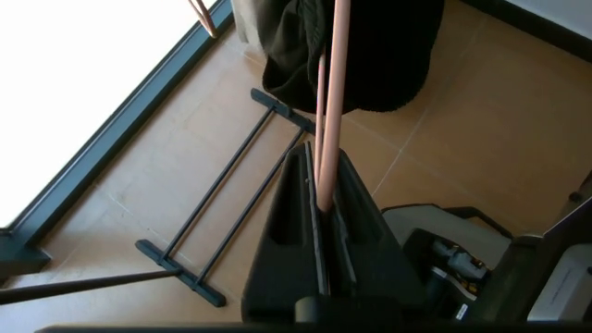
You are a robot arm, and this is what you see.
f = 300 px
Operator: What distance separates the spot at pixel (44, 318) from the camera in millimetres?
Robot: 1095 millimeters
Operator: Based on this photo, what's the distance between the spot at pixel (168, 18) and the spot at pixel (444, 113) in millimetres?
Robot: 1213 millimeters
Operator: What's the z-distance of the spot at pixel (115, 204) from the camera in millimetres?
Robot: 1192 millimeters
